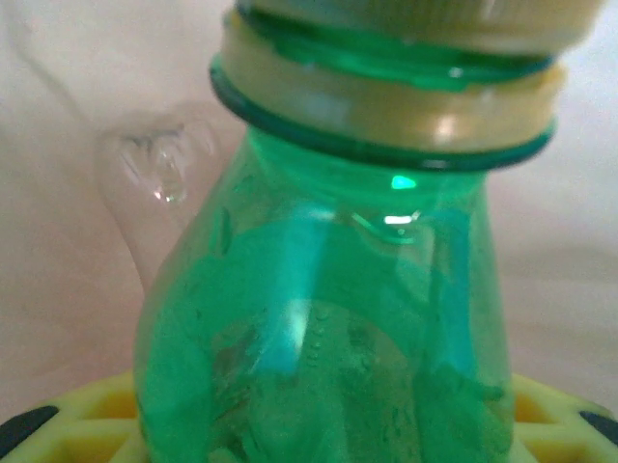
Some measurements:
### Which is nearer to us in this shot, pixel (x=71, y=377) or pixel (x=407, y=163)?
pixel (x=71, y=377)

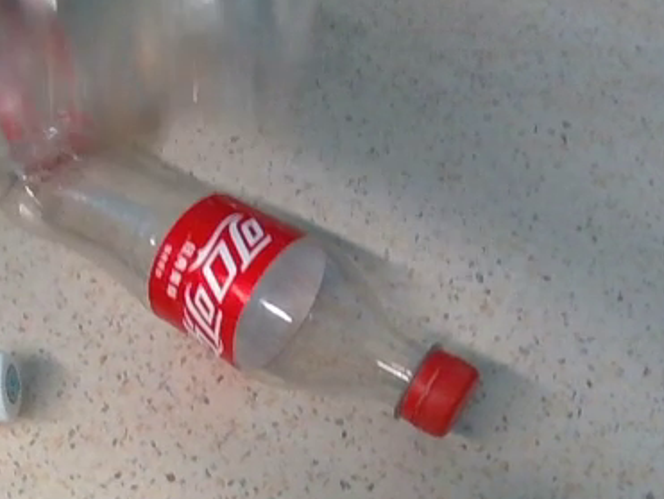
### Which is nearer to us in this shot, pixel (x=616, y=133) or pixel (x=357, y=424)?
pixel (x=357, y=424)

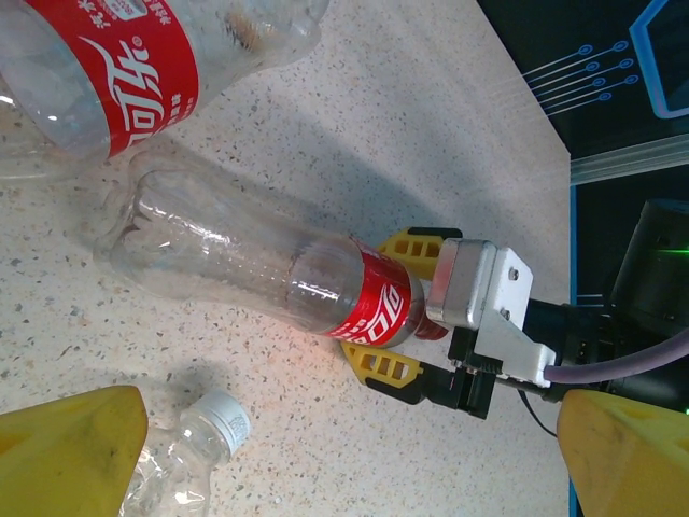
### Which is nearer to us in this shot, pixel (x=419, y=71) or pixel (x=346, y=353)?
pixel (x=346, y=353)

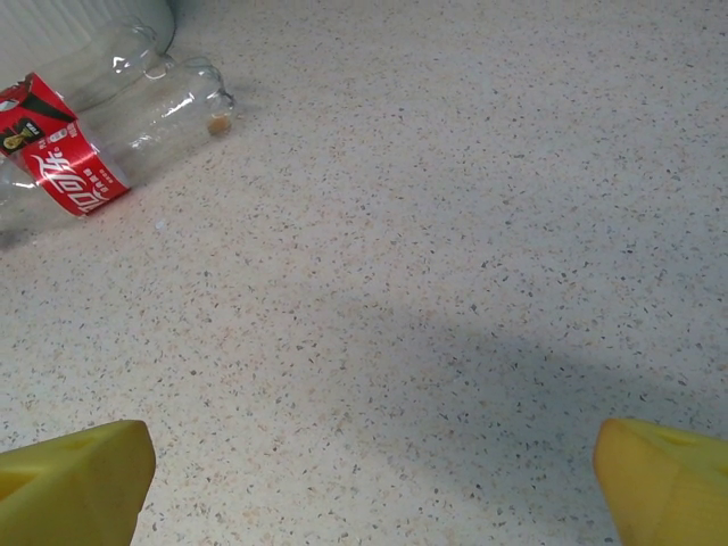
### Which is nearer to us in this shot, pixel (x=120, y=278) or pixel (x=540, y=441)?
pixel (x=540, y=441)

